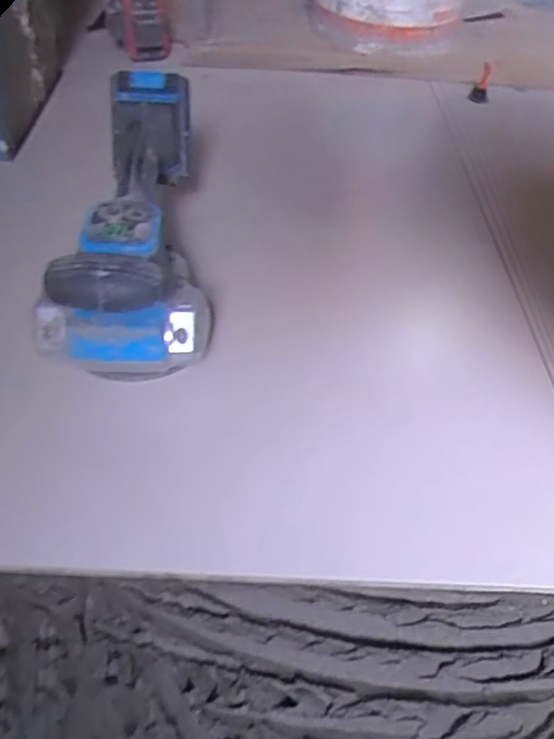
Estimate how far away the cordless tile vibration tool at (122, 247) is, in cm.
50.3
